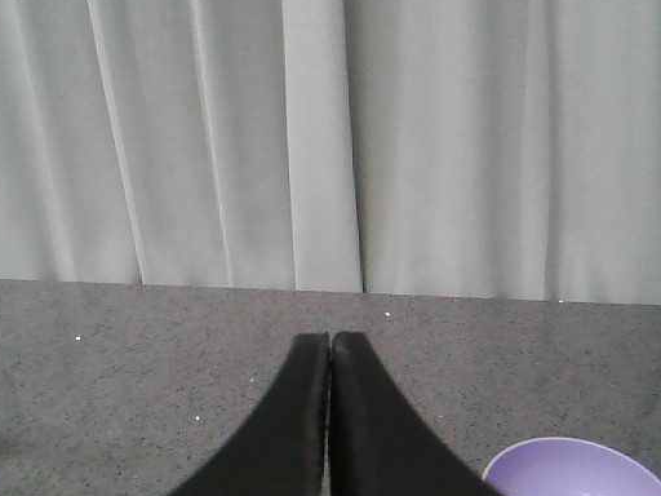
Find the depth of the spot at pixel x=177, y=291. Tell me briefly. It's about 0.887 meters away.
Which is at less depth: the spot at pixel x=622, y=415 or the spot at pixel x=22, y=169? Tell me briefly. the spot at pixel x=622, y=415
What depth does the camera see the spot at pixel x=484, y=238 at? Tell me briefly. Approximately 0.792 meters.
I want to know how far the spot at pixel x=353, y=264 is from the camera. Tell me briefly. 0.832 meters, roughly.
Distance of the spot at pixel x=487, y=247 from camera < 0.4 meters? (yes/no) no
